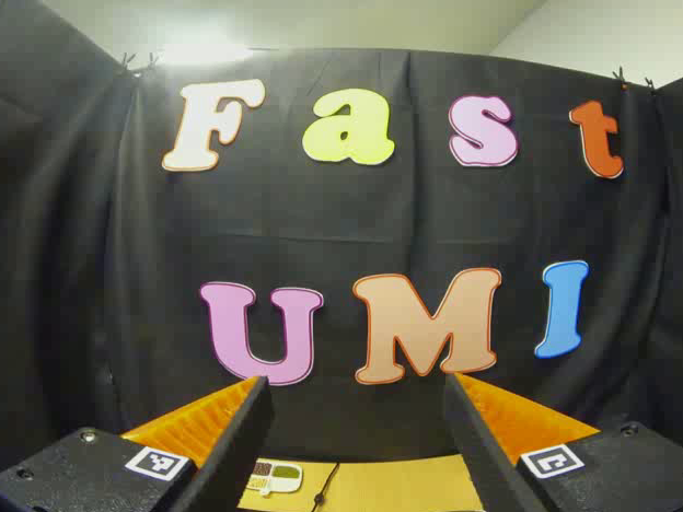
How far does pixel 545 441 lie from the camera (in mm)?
81

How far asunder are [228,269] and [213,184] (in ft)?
0.786

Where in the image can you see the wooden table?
[379, 493]

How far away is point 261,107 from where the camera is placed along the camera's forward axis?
813mm

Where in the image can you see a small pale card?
(276, 477)

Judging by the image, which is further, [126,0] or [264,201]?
[126,0]

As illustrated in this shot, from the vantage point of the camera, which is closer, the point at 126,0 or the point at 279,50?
the point at 279,50

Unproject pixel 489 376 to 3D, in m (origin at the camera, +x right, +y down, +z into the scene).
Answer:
(0.354, 0.348, 0.758)

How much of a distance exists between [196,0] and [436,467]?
2.768m

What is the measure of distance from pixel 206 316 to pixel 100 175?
52.2 cm

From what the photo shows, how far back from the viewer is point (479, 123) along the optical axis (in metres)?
0.755

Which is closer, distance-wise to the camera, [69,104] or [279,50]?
[69,104]

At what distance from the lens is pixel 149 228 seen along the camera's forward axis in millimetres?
811

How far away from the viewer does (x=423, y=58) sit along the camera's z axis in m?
0.789

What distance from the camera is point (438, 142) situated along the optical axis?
0.763m

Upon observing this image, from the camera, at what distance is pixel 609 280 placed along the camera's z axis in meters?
0.738

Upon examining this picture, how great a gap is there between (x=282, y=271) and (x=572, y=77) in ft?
3.385

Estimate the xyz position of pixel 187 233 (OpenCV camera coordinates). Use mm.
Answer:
(-380, -54, 803)

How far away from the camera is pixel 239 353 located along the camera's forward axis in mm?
790
